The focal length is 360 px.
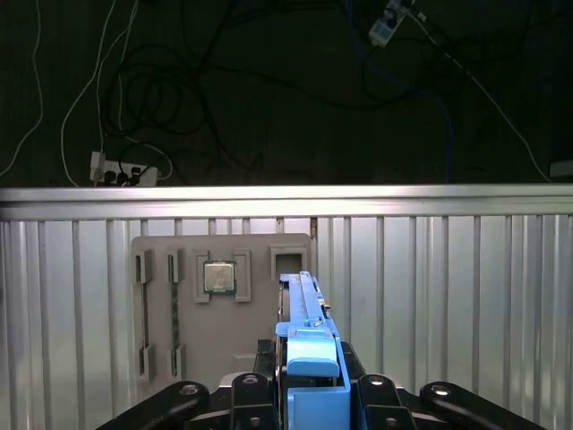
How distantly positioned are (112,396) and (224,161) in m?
0.93

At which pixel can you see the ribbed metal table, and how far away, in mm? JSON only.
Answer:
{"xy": [447, 296], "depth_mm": 432}

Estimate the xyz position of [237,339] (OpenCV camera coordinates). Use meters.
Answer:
(-0.057, 0.140, 0.411)

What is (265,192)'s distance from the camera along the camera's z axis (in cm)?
41.8

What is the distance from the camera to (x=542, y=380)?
0.44m

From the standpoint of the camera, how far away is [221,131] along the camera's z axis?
4.079ft

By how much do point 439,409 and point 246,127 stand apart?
48.05 inches

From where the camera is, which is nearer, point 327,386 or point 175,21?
point 327,386

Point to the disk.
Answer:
[284, 306]

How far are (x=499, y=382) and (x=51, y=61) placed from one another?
153.8 centimetres

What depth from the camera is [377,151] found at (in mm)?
1268

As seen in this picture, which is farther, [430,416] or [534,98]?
[534,98]

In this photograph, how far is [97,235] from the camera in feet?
1.35

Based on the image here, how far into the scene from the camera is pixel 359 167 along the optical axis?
1267 millimetres

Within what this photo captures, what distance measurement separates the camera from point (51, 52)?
1.22m

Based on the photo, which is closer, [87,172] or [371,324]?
[371,324]

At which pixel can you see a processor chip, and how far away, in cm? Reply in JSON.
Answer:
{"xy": [220, 275], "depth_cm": 39.8}

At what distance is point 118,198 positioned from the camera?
412 mm

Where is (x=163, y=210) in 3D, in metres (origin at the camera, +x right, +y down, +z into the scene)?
(-0.144, -0.011, 0.414)

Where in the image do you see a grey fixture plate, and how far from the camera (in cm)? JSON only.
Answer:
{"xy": [224, 305], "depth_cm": 40.8}

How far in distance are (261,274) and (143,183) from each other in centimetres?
96.2
